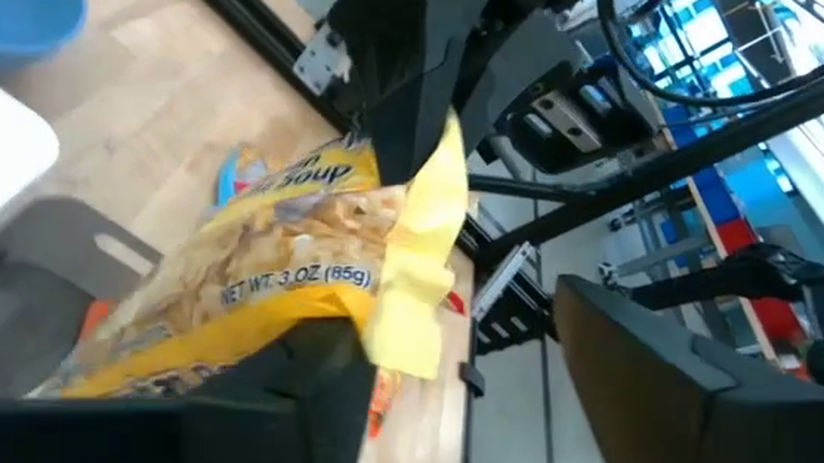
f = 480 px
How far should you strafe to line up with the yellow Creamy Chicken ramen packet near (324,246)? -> Left by 3.0 cm.
